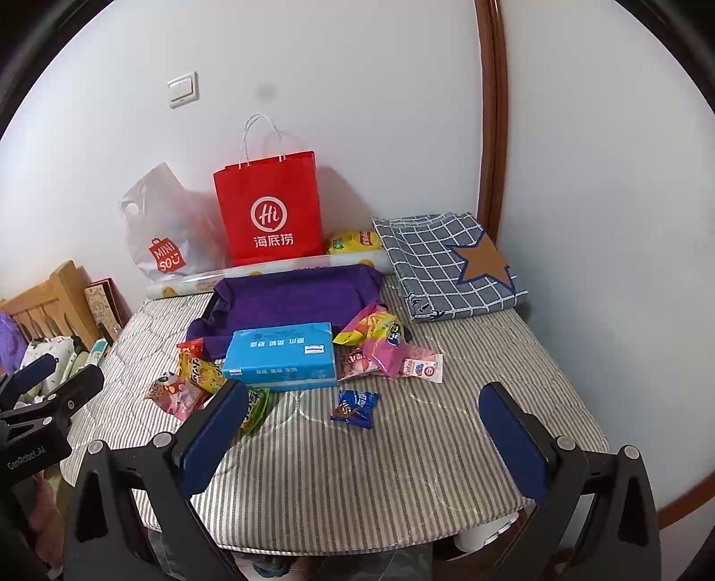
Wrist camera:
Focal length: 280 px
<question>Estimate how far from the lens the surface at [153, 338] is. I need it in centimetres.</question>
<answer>roughly 46.3 cm</answer>
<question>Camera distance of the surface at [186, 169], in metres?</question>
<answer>roughly 0.555 m</answer>
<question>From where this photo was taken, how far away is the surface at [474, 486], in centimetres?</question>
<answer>roughly 24.6 cm</answer>
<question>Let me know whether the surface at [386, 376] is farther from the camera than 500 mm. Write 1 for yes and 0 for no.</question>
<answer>0</answer>
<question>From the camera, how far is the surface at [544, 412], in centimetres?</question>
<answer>roughly 31.1 cm</answer>
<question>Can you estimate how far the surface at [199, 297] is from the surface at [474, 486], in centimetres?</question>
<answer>roughly 66.3 cm</answer>
